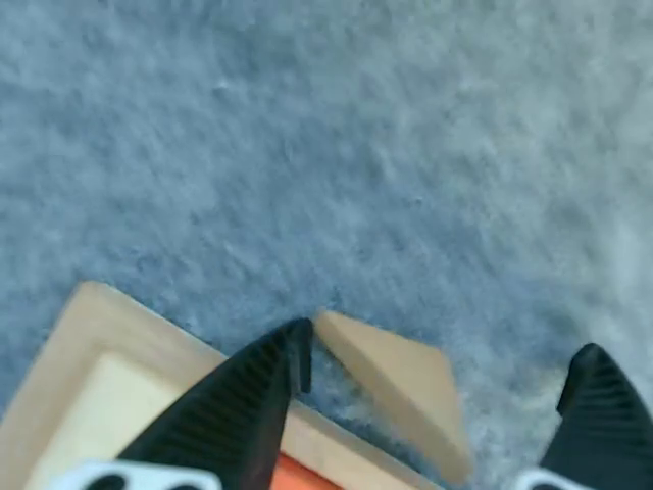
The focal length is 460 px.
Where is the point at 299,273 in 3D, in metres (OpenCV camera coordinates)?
(-0.010, 0.007, 0.116)

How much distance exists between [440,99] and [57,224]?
0.328ft

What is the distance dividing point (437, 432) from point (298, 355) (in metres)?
0.042

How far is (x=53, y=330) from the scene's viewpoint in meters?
0.118

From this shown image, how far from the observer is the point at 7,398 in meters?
0.120

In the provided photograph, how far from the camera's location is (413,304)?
116mm

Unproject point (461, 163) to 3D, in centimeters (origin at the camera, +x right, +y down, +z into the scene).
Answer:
(3.0, -2.0, 11.3)

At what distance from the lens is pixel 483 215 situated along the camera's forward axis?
114 millimetres

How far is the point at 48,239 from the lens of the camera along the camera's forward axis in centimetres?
11.6

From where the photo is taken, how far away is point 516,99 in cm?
11.2

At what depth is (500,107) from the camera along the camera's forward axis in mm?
112

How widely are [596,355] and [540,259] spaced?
0.082ft

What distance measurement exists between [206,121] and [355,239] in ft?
0.153

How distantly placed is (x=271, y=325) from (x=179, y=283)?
0.026m

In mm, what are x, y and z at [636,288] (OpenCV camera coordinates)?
(74, 11, 115)

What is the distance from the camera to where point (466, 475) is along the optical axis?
0.392 ft

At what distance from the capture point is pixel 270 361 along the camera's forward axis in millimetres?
102

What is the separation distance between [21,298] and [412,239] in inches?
3.96
